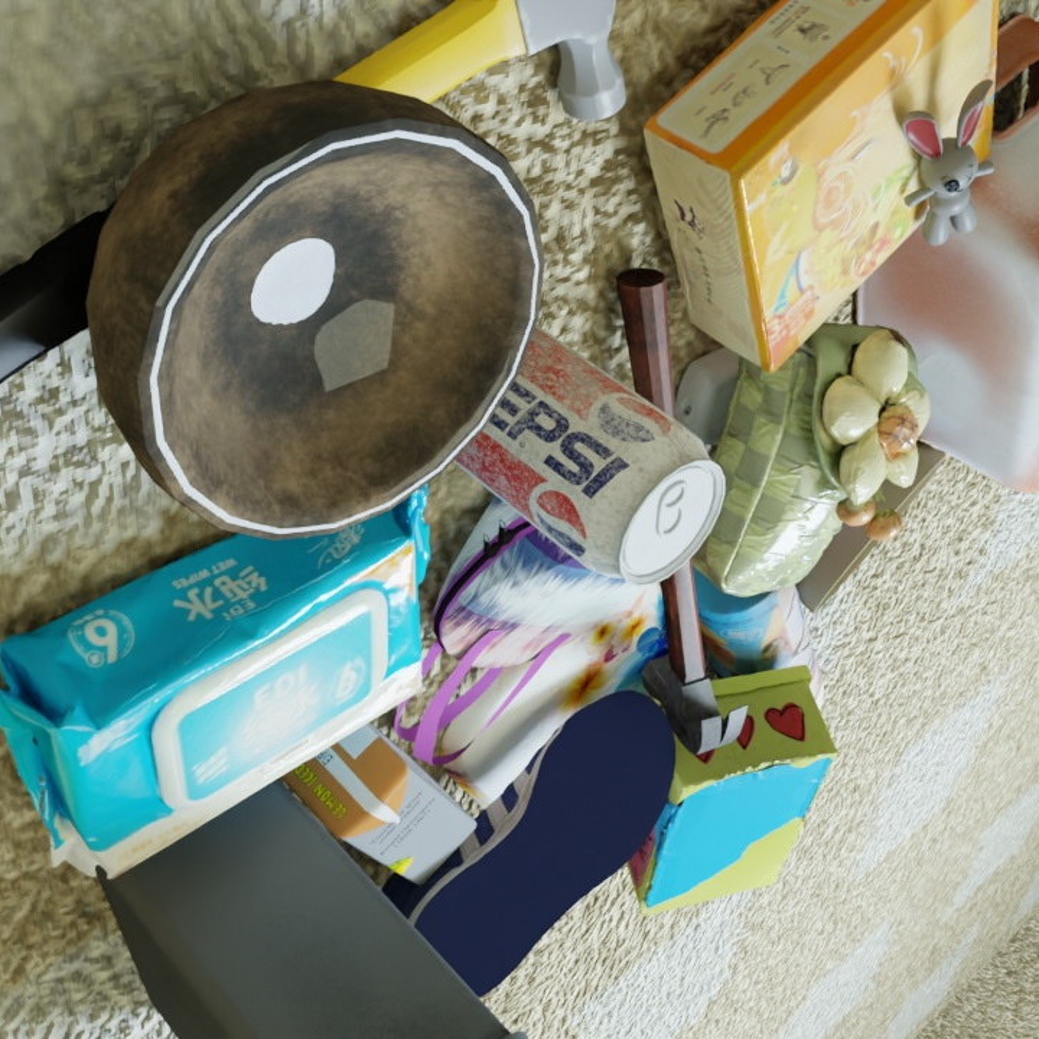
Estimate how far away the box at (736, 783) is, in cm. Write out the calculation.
Edges: (798, 665), (681, 906)
True size ≈ 19.6 cm
Apparent size = √((798 - 681)² + (906 - 665)²) = 268 px
Focal length ≈ 1320 px
Distance from the camera = focal length · true size / apparent size = 1320 · 19.6 / 268 = 96.5 cm
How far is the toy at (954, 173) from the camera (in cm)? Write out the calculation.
Edges: (971, 89), (972, 230)
True size ≈ 7.2 cm
Apparent size = √((972 - 971)² + (230 - 89)²) = 141 px
Distance from the camera = focal length · true size / apparent size = 1320 · 7.2 / 141 = 67.4 cm
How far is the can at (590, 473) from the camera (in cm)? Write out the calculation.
Edges: (495, 406), (703, 543)
True size ≈ 11.7 cm
Apparent size = √((703 - 495)² + (543 - 406)²) = 249 px
Distance from the camera = focal length · true size / apparent size = 1320 · 11.7 / 249 = 62.0 cm
